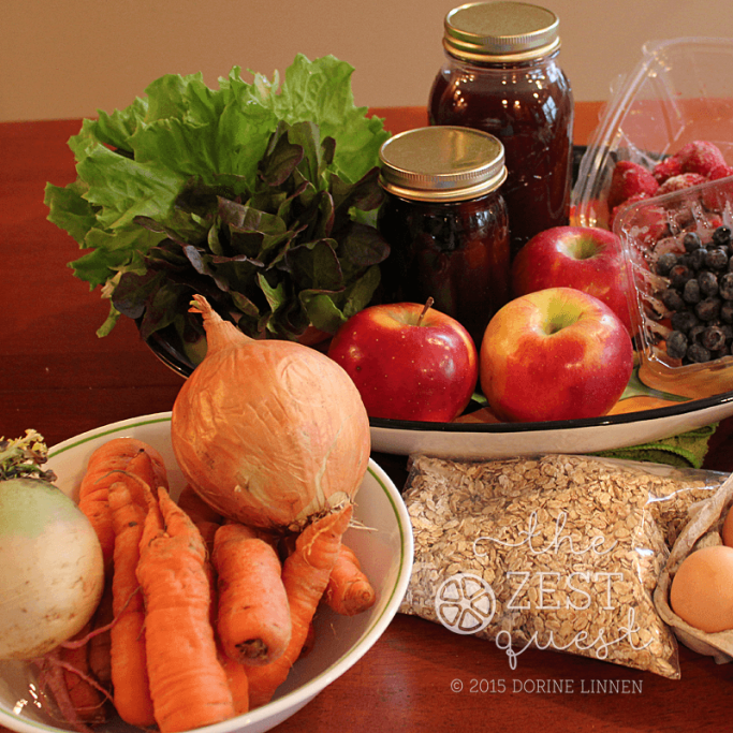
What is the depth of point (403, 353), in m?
0.757
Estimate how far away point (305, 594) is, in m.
0.544
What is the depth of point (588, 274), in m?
0.889
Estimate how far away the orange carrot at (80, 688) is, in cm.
50.6
